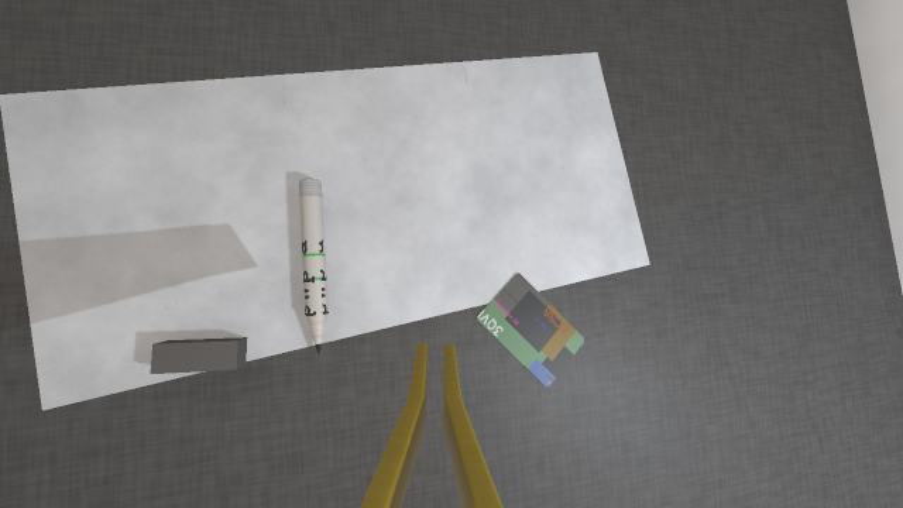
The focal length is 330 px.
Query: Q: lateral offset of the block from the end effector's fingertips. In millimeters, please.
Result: Left 158mm
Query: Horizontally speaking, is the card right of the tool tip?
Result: Yes
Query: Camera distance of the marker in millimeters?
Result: 237mm
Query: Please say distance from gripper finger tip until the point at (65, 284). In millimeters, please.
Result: 261mm
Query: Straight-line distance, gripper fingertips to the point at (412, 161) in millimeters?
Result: 180mm
